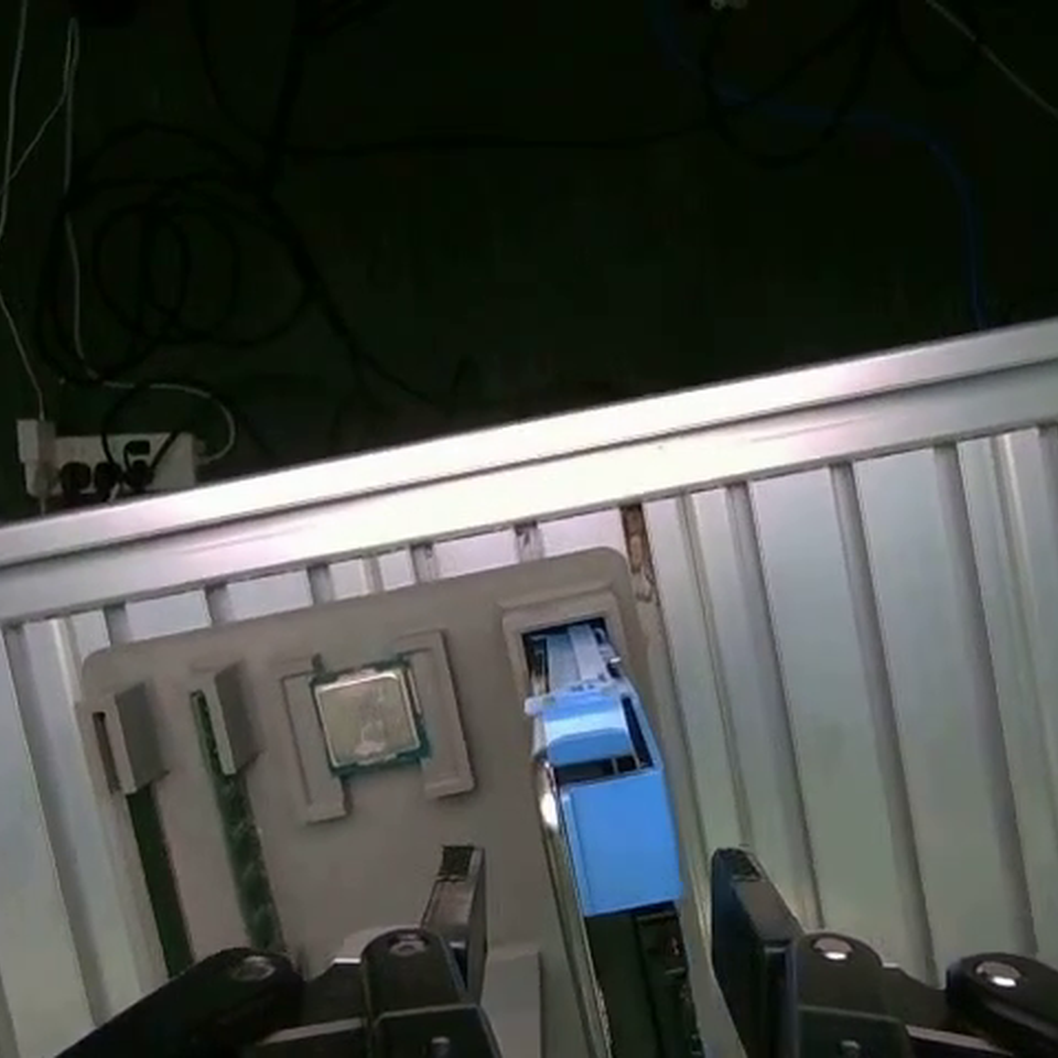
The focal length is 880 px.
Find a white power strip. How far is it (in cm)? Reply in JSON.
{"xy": [45, 452], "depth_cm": 113.0}
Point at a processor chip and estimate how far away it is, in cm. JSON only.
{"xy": [364, 704], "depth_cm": 30.9}
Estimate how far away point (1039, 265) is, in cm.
114.0
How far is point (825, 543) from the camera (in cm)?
32.6
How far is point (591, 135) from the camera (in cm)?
111.9
